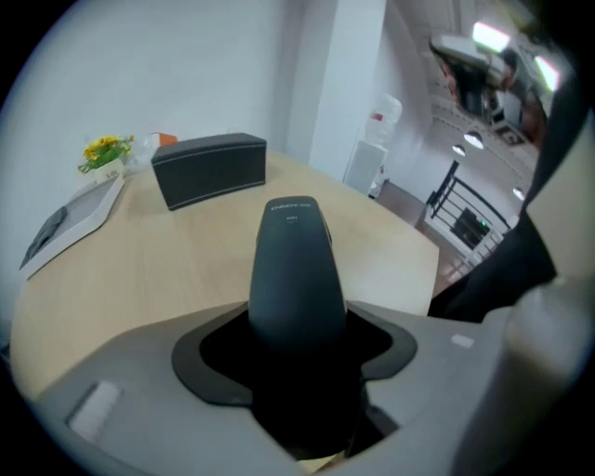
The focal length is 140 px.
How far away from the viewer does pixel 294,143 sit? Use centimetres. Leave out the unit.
88.4
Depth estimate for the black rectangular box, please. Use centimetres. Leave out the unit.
24.5
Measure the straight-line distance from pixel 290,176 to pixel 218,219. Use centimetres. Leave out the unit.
26.0
